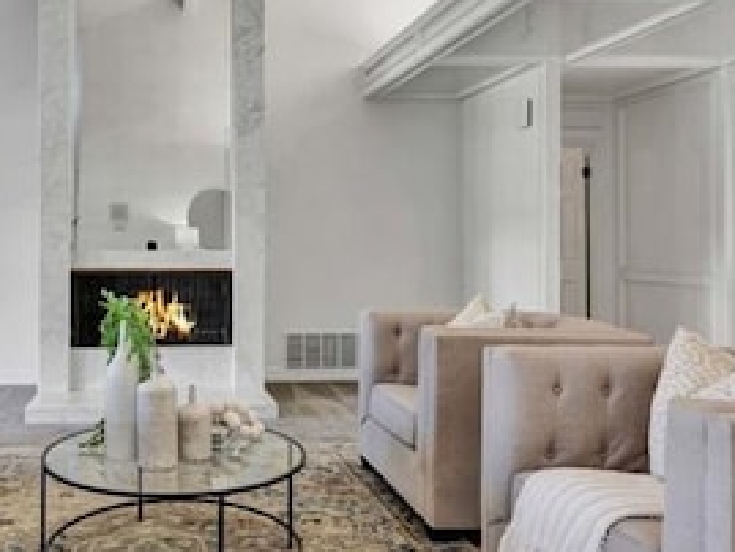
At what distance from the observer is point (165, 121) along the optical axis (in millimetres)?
5376

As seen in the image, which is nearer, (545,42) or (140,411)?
(140,411)

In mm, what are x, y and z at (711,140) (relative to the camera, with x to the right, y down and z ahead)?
(2287, -963, 6343)

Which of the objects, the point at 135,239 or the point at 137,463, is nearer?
the point at 137,463

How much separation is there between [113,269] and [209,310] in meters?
0.67

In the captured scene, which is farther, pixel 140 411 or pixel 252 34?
pixel 252 34

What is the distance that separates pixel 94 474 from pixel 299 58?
457cm

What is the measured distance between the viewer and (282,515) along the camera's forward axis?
3390 millimetres

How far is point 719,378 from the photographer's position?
8.63 ft

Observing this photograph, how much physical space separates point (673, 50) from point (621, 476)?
3.78 metres

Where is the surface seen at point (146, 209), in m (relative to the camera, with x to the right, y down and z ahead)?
(-1.45, -0.44, 5.38)

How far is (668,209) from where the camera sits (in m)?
6.81

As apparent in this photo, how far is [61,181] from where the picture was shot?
16.3ft

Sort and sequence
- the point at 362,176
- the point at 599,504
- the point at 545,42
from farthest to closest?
the point at 362,176
the point at 545,42
the point at 599,504

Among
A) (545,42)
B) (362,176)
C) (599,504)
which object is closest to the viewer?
(599,504)

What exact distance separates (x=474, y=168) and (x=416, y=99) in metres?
0.71

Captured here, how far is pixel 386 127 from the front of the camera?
262 inches

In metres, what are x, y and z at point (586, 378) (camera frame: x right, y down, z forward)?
(0.62, 0.29, 2.78)

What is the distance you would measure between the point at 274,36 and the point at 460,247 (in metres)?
2.17

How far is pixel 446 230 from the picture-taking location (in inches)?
269

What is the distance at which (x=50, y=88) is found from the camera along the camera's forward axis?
194 inches

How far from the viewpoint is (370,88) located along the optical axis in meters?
6.35

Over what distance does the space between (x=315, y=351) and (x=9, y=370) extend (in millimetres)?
2278
